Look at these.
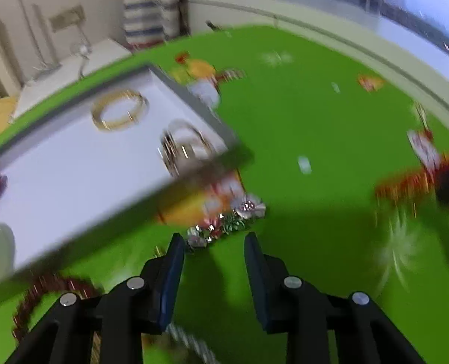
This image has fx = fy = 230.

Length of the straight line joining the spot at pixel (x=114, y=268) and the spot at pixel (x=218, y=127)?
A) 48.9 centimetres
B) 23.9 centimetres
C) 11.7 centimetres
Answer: C
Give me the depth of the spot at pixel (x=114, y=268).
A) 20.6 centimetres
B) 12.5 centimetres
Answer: B
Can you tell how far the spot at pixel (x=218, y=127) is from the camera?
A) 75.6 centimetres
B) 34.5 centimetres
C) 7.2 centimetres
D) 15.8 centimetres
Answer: D
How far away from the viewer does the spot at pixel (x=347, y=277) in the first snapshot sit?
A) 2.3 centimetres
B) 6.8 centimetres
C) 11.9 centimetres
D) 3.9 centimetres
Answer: C
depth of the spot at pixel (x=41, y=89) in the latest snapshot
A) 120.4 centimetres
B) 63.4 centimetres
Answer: B
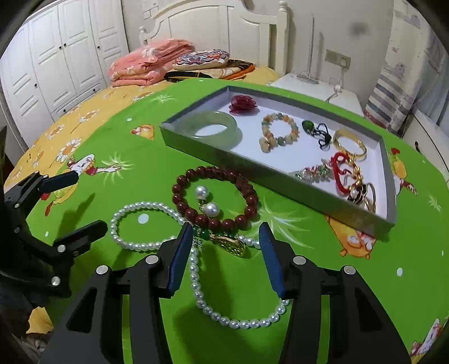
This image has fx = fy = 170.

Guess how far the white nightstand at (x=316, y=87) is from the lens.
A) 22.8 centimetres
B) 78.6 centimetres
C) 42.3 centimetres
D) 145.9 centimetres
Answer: B
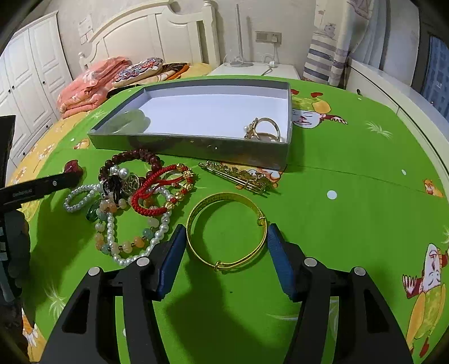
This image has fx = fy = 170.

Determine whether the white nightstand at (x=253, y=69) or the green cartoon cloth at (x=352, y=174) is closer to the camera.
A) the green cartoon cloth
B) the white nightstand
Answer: A
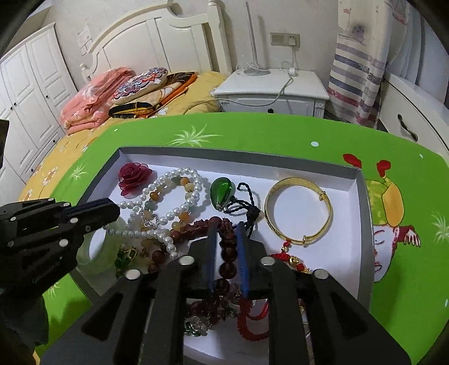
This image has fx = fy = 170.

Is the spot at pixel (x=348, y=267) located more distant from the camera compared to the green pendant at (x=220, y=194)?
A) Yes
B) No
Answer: B
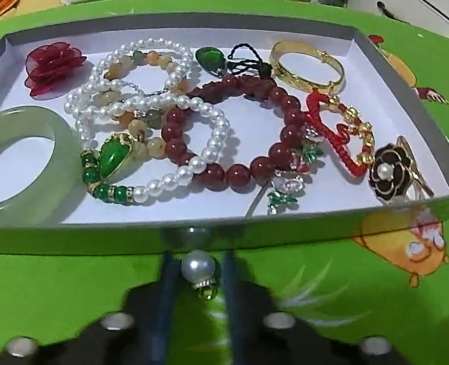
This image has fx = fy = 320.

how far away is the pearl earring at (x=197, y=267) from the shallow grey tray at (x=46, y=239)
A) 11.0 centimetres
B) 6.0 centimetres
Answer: B
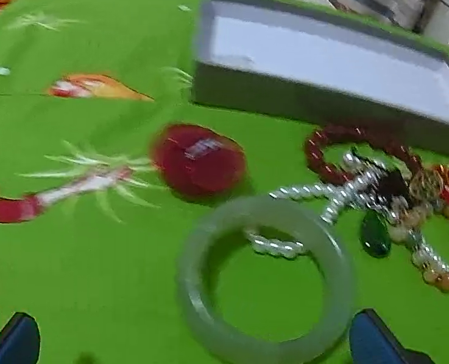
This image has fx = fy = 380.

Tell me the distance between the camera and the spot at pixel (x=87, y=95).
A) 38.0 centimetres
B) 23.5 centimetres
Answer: B
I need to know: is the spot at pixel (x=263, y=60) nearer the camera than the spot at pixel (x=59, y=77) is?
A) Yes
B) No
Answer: B
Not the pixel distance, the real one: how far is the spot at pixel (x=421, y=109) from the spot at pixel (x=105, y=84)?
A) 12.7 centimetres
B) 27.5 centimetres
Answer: B
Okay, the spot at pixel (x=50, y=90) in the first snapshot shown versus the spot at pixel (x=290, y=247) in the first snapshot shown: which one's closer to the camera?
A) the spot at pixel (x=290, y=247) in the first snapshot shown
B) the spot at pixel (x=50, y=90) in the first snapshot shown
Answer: A
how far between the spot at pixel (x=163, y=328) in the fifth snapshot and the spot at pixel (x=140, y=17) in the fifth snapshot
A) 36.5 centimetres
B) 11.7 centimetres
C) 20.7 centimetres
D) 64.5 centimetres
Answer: C
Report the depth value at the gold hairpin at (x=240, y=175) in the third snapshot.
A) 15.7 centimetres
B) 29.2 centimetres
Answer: A
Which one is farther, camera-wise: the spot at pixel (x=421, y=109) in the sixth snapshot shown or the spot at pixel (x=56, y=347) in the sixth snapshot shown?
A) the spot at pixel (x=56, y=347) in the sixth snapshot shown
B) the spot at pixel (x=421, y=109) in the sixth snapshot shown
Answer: B
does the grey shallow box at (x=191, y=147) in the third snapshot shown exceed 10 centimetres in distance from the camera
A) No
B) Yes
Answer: B
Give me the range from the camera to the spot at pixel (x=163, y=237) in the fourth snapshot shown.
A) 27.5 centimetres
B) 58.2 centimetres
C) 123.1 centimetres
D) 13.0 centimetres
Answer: D
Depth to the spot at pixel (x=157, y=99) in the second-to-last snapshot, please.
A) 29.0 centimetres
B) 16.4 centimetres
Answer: B
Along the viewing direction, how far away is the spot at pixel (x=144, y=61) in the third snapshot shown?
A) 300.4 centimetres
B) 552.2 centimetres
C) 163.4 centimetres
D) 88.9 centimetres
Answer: D
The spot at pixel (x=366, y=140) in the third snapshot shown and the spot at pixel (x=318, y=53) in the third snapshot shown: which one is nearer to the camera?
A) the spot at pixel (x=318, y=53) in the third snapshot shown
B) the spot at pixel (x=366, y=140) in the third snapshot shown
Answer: B
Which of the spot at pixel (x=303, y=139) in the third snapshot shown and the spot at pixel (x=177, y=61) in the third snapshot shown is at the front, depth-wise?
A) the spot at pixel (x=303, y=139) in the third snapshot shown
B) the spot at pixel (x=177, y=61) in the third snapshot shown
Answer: A
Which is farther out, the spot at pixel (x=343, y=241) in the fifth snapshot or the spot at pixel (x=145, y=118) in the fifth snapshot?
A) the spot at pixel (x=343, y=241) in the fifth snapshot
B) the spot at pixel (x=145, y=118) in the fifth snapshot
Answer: B
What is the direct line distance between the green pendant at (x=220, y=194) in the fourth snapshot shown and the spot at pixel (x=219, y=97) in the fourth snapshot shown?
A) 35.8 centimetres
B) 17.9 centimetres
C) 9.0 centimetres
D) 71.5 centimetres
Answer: D
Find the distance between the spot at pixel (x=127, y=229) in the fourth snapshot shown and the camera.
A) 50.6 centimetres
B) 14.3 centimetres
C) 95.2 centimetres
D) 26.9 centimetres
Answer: B
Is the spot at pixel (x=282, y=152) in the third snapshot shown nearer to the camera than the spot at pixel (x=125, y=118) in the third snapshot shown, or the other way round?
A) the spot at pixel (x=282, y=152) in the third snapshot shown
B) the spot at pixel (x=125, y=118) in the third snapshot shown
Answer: A
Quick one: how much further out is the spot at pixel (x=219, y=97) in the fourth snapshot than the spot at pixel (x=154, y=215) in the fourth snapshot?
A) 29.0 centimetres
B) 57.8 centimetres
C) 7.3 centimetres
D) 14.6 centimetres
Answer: B
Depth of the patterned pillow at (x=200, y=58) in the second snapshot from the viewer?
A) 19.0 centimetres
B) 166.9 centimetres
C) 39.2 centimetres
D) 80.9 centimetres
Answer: D
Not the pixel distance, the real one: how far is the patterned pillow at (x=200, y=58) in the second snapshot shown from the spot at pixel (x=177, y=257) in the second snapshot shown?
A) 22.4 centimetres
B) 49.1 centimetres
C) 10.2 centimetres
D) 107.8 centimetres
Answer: D
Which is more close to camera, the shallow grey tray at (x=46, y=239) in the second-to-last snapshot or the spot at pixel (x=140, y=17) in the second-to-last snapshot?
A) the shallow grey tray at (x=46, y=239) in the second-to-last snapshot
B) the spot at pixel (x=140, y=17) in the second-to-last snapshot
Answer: A
